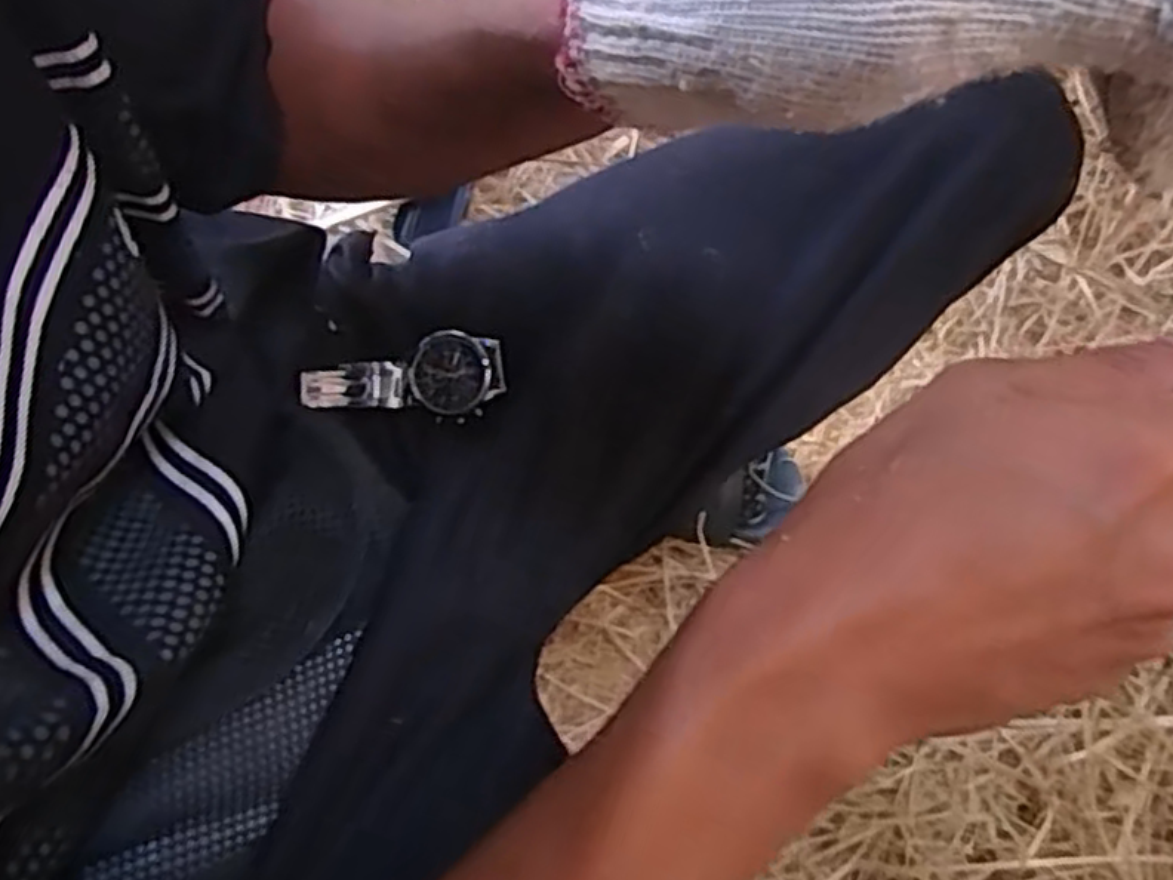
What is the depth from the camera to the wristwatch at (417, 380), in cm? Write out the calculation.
Opposite edges: (299, 375), (504, 375)
True size across the view ≈ 9.1 cm
Size in pixels = 504 − 299 = 205 px
Focal length ≈ 980 px
Distance = focal length × true size / size in pixels = 980 × 9.1 / 205 = 43.5 cm
